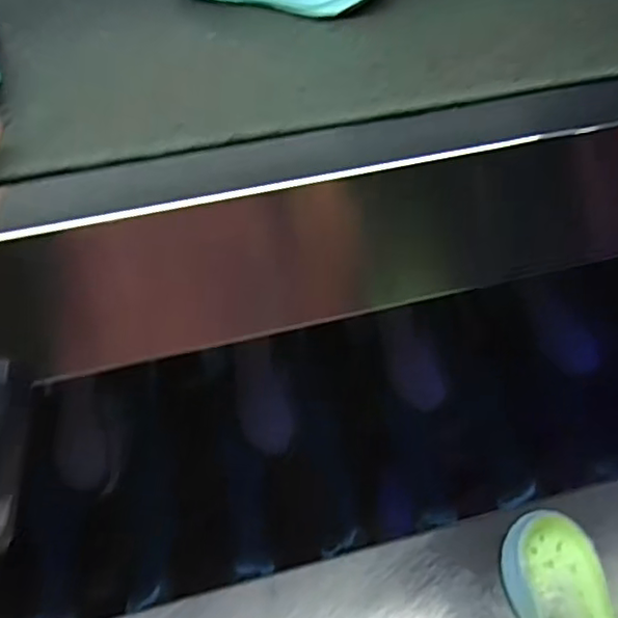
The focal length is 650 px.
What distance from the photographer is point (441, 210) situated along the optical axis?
2.103 feet

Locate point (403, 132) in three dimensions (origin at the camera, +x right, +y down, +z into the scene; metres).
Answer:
(0.050, -0.094, 0.339)

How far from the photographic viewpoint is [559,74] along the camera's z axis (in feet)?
1.193

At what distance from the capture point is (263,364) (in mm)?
753

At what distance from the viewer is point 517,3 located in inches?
17.55

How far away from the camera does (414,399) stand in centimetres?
76.0

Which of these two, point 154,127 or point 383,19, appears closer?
point 154,127

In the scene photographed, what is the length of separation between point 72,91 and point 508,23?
0.932 feet

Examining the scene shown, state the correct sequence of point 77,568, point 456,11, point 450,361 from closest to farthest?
point 456,11 → point 77,568 → point 450,361

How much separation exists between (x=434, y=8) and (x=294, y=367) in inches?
17.09

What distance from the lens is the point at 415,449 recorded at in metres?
0.741

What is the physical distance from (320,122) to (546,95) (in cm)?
12.8

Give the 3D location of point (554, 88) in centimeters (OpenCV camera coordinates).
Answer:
(13.8, -12.4, 35.4)

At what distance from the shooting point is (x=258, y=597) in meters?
0.589

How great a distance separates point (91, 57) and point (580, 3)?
1.105ft

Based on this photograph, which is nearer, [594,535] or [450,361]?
[594,535]

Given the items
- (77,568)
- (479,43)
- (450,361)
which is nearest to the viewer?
(479,43)

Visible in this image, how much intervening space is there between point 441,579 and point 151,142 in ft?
1.495

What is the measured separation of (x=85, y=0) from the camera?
1.596 ft

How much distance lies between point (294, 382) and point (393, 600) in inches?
10.39

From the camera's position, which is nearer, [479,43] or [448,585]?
[479,43]

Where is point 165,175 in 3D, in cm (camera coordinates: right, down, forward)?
(-7.0, -6.6, 31.6)

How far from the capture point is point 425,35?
41.6 cm
